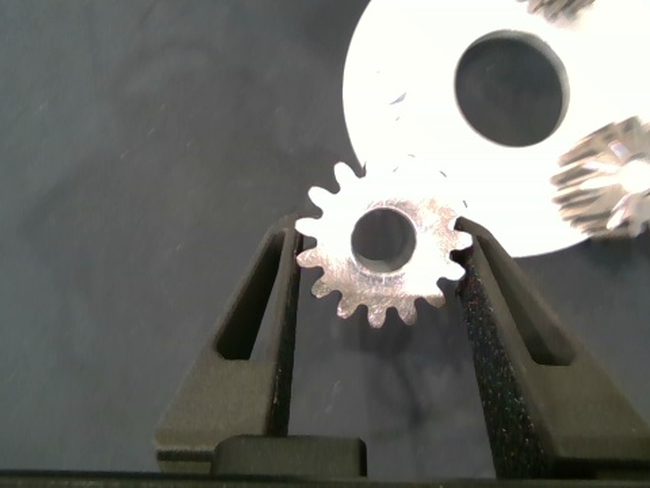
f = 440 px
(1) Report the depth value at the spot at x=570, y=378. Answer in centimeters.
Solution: 7.2
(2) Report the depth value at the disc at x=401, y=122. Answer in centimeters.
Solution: 17.9
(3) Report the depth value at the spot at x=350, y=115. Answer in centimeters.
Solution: 18.0
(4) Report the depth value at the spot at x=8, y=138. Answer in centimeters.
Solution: 19.4
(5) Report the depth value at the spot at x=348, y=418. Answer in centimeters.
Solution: 18.6
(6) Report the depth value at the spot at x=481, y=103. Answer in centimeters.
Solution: 18.5
